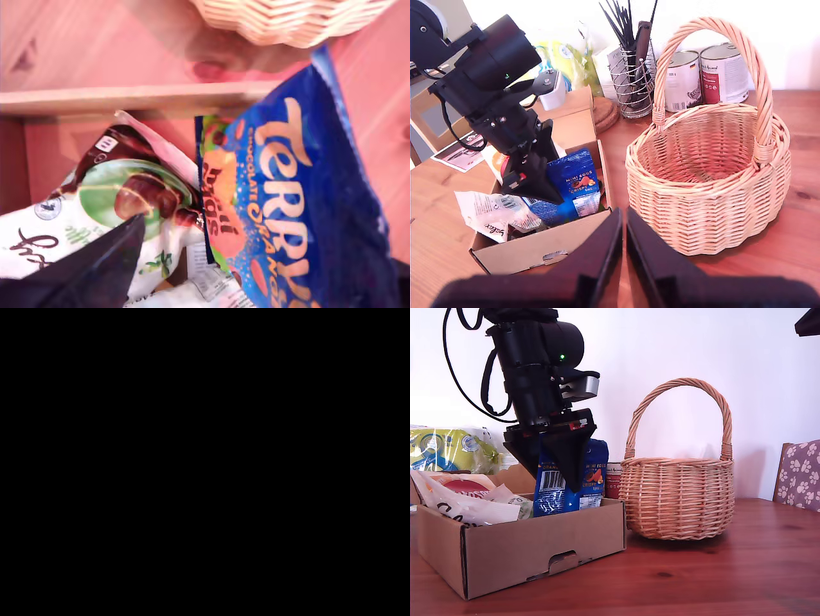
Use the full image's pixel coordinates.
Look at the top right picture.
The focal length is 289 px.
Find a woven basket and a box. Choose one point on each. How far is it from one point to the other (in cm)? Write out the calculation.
Woven basket: pixel (711, 186), depth ≈ 29.9 cm
Box: pixel (526, 253), depth ≈ 40.1 cm
Difference across the image ≈ 24.6 cm
Depth difference = 40.1 - 29.9 = 10.2 cm
Total distance = √(difference across the image² + depth difference²) = √(24.6² + 10.2²) = 26.6 cm
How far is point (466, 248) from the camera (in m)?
0.492
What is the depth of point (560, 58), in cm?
78.3
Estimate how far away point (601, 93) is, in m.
0.827
